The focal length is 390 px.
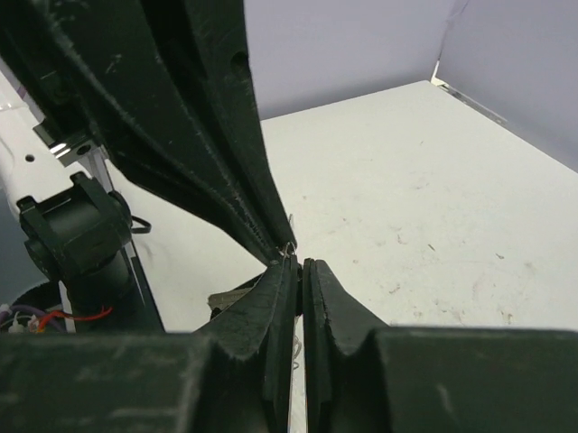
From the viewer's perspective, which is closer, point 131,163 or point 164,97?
point 164,97

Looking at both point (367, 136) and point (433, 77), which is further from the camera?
point (433, 77)

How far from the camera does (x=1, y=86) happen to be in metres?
0.346

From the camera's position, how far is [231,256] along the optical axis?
1.651 ft

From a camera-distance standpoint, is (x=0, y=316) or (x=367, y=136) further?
(x=367, y=136)

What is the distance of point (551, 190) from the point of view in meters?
0.618

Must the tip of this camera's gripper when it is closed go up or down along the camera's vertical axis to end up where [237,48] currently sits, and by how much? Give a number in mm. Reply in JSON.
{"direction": "up", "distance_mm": 70}

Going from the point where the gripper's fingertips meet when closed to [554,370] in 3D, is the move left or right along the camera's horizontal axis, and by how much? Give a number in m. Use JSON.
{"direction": "right", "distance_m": 0.018}

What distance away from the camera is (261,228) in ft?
0.495

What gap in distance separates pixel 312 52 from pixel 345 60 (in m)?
0.084

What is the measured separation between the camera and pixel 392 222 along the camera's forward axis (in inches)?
21.85

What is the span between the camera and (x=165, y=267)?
1.613 feet

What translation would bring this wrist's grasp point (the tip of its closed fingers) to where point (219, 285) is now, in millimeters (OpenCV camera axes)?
(-87, 64, 321)

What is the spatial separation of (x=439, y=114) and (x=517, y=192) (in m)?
0.256

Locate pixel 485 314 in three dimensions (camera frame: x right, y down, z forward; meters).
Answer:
(0.230, 0.115, 0.446)

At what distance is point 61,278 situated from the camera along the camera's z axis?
1.207ft

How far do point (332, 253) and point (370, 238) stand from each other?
60 millimetres

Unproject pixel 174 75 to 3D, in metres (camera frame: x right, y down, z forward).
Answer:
(-0.036, -0.045, 0.125)

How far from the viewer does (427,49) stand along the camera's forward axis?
874 mm

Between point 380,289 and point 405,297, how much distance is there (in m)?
0.030

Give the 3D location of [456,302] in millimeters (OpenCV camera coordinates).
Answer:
(200, 103, 457)

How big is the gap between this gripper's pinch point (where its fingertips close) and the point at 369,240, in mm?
394

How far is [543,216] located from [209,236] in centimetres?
49.4

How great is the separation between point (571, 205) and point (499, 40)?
1.220ft

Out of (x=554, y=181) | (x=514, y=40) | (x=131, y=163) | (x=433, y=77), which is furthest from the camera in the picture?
(x=433, y=77)

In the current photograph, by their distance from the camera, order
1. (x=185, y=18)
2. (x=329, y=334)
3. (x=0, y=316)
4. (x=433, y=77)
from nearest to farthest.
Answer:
1. (x=329, y=334)
2. (x=185, y=18)
3. (x=0, y=316)
4. (x=433, y=77)

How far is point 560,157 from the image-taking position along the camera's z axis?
0.717 m
